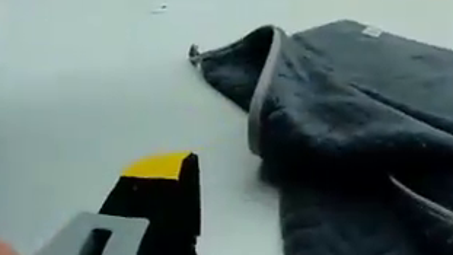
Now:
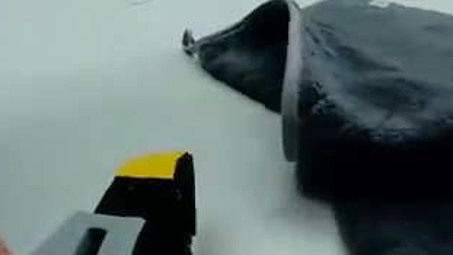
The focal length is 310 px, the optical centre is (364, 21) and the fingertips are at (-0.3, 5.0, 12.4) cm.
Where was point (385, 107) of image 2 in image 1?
[330, 123]
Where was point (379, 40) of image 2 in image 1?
[365, 66]
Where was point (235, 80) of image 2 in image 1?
[228, 91]
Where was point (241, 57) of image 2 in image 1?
[235, 72]
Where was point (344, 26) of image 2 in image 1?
[333, 52]
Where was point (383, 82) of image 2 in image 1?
[337, 103]
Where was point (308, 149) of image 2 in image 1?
[272, 150]
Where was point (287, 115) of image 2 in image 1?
[252, 120]
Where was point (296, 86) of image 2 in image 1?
[261, 99]
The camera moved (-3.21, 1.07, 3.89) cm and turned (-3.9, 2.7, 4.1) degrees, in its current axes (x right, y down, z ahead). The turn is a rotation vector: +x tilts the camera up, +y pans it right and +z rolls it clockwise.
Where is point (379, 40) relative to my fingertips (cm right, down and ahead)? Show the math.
In image 1: (365, 66)
Lens distortion: small
Without the rotation = (365, 66) rotated by (3.9, -2.7, -4.1) degrees = (353, 45)
Disparity in x = 353 − 379 = -26 px
Pixels from centre = 353 − 364 = -11 px
Depth = (focal length × move right − pixels from centre × move ahead) ÷ disparity = (310 × (-3.21) − (-11) × 3.89) ÷ (-26) = (-995.1 − (-42.79)) ÷ (-26) = -952.31 ÷ (-26) = 36.6 cm
Right of the camera = (x − centre x) × depth ÷ focal length = (379 − 364) × 36.6 ÷ 310 = 1.8 cm
Down from the camera = (y − centre y) × depth ÷ focal length = (40 − 21) × 36.6 ÷ 310 = 2.2 cm
From the fingertips = (right, down, depth) − fingertips = (1.8, 2.2, 36.6) − (-0.3, 5.0, 12.4) = (2.1, -2.8, 24.2) cm
If I closed now, would that point be between the fingertips? no
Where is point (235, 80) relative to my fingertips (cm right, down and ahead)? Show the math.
In image 1: (228, 91)
Lens distortion: too large to triangulate
Estimated depth ≈ 22.7 cm
Right of the camera ≈ -10.2 cm
Down from the camera ≈ 4.7 cm
From the fingertips = (right, down, depth) − fingertips = (-10.2, 4.7, 22.7) − (-0.3, 5.0, 12.4) = (-9.9, -0.3, 10.3) cm
If I closed now, would that point be between the fingertips? no
